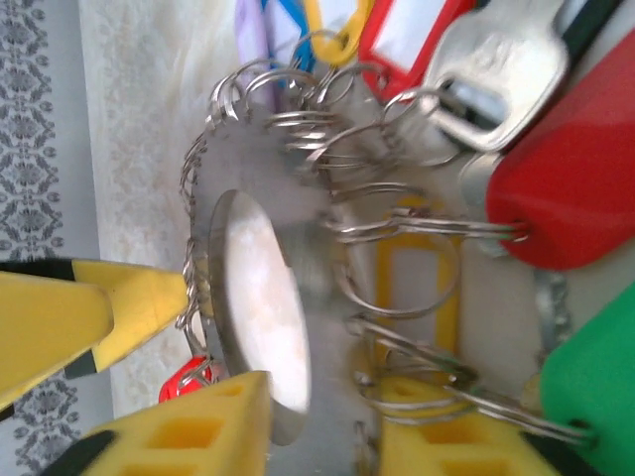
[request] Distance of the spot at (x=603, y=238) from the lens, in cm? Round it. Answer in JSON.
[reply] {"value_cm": 6}
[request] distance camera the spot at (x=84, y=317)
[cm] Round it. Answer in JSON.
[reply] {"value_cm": 11}
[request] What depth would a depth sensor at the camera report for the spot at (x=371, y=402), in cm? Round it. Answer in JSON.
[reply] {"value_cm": 8}
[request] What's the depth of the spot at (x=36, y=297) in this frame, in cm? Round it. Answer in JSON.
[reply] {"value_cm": 10}
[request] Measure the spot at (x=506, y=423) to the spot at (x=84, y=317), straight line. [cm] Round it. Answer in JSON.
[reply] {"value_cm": 11}
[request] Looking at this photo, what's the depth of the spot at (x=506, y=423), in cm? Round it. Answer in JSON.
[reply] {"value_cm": 7}
